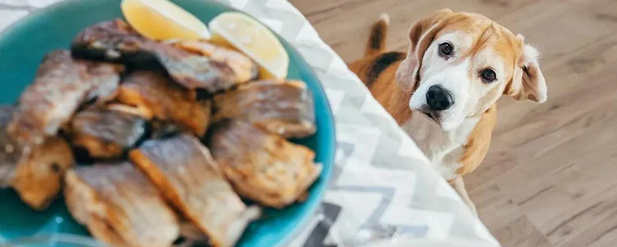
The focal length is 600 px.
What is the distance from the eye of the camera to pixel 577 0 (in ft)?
6.11

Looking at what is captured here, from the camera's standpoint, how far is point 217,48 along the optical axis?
55cm

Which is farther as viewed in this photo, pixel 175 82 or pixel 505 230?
pixel 505 230

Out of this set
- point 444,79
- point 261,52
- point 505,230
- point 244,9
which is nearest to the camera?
point 261,52

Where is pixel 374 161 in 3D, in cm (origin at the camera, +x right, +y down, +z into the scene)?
(7, 4, 66)

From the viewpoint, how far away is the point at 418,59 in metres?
1.01

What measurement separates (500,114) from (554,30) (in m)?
0.41

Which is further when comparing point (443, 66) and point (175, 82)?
point (443, 66)

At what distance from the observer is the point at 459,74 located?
94 cm

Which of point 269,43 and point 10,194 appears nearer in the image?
point 10,194

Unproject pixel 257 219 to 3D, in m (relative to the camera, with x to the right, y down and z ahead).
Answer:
(-0.04, 0.08, 0.49)

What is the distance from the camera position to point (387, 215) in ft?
2.03

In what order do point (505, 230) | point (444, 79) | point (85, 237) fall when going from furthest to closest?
point (505, 230) → point (444, 79) → point (85, 237)

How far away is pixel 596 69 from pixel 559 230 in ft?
1.88

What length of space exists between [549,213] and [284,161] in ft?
3.39

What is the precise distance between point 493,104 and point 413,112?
140 millimetres

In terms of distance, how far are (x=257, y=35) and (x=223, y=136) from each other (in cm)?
13

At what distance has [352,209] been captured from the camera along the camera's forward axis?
62 centimetres

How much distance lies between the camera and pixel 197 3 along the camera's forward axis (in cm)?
61

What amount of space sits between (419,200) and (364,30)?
41.9 inches

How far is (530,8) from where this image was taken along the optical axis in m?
1.81

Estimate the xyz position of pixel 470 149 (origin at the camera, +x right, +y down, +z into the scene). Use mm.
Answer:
(292, 47, 1090)

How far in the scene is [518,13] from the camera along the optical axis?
179 centimetres
